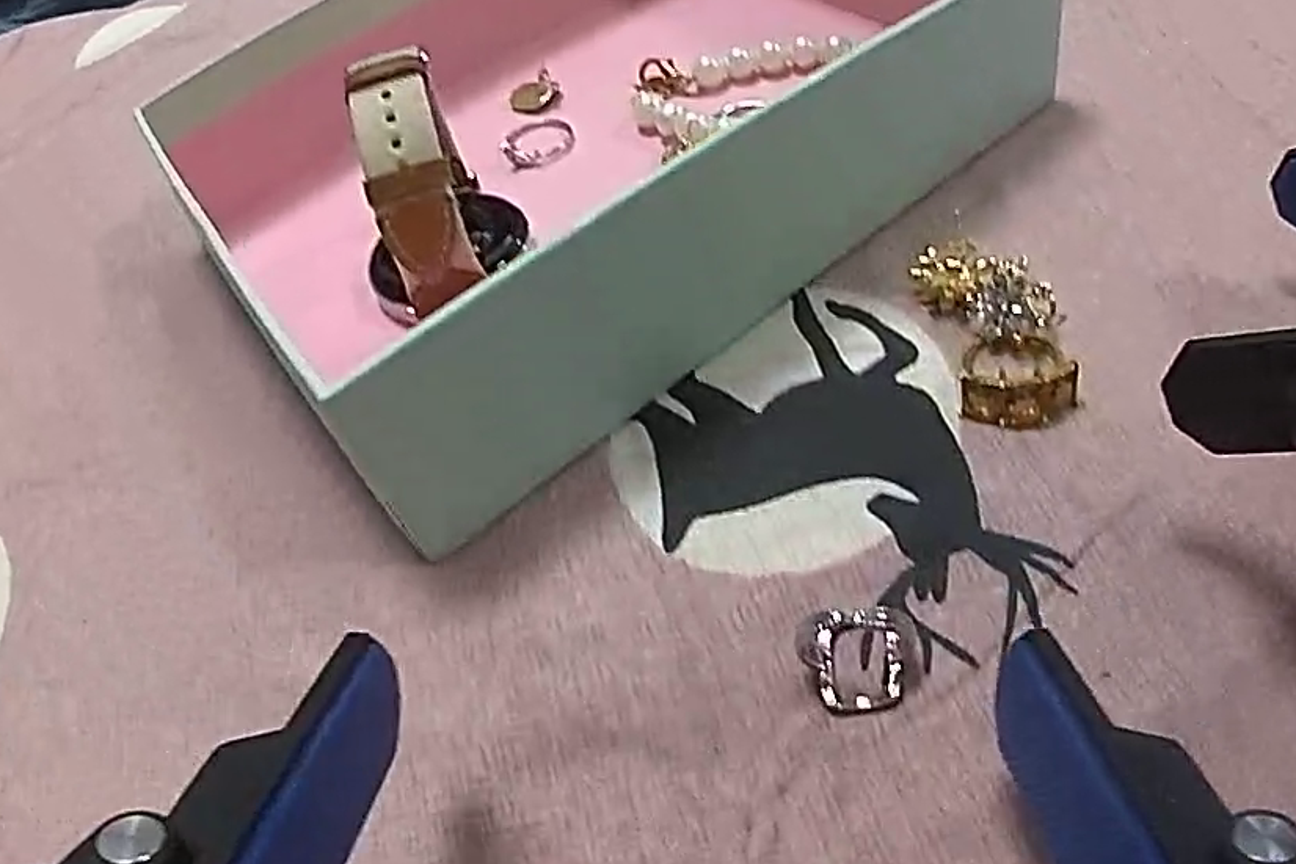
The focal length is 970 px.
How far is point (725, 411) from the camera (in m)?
0.189
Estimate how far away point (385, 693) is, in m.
0.110
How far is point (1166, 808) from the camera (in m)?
0.076
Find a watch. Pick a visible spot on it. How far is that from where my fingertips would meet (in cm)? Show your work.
Where the fingertips would meet: pixel (691, 637), depth ≈ 13.1 cm
Watch: pixel (402, 140), depth ≈ 18.1 cm
Forward = object depth - fingertip depth = 18.1 - 13.1 = 5.0 cm
Right of the fingertips ≈ -5.7 cm
Down from the fingertips ≈ -8.3 cm
Distance = √(forward² + right² + down²) = √(5.0² + (-5.7)² + (-8.3)²) = 11.2 cm
